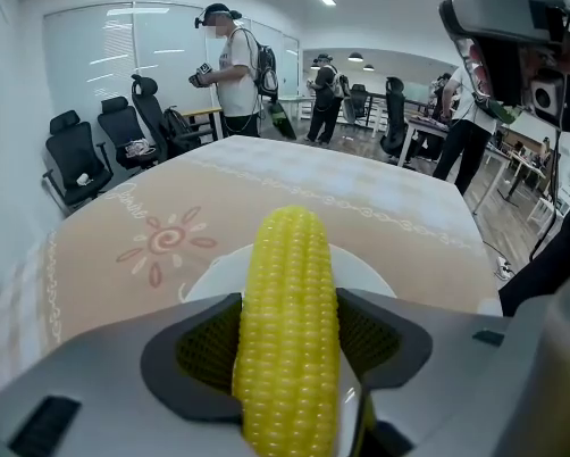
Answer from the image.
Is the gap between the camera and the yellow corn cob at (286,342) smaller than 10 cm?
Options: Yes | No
Yes
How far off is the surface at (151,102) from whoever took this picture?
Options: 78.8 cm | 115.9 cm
78.8 cm
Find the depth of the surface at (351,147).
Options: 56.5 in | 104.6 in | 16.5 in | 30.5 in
104.6 in
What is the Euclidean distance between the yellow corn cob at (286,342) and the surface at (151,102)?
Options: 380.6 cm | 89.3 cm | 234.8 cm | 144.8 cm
144.8 cm
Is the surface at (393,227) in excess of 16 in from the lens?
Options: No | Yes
No
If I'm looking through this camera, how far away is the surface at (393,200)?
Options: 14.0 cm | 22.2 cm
22.2 cm
